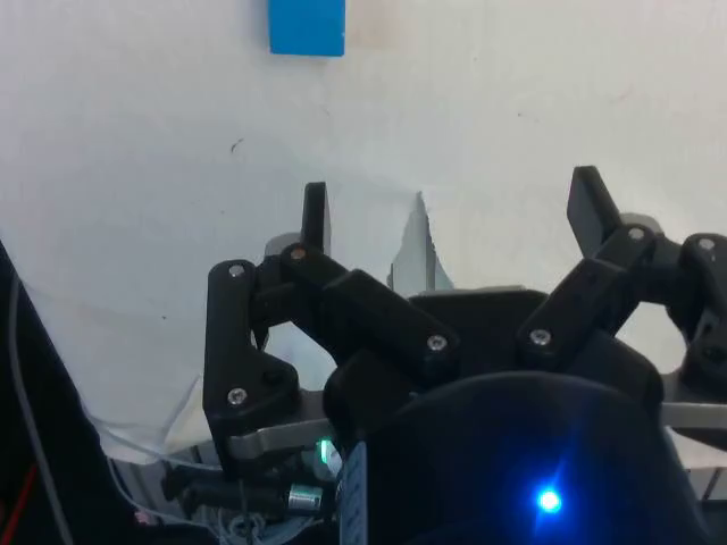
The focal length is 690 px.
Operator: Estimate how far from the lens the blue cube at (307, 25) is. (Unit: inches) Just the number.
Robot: 17.3
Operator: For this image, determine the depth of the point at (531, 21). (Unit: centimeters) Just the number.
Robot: 49.1
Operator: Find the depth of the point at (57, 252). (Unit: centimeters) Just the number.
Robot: 62.8
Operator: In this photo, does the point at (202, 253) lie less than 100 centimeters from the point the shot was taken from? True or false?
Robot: True
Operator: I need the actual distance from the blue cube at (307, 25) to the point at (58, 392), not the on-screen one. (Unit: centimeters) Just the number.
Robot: 52.8
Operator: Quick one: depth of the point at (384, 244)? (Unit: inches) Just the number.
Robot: 24.5
